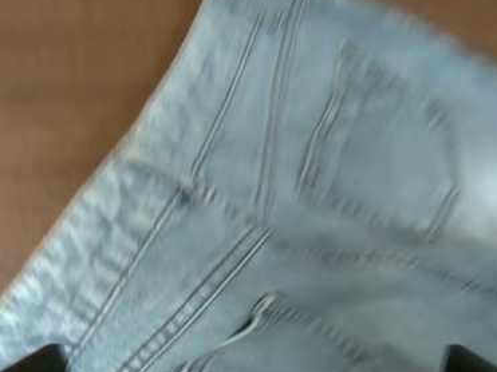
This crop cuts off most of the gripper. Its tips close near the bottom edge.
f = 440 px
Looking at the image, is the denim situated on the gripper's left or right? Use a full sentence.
Relative to my fingers, the denim is on my right.
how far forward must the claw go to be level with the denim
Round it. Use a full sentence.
Counting only the direction the gripper points, the denim is ahead of the jaw tips by 0.19 m.
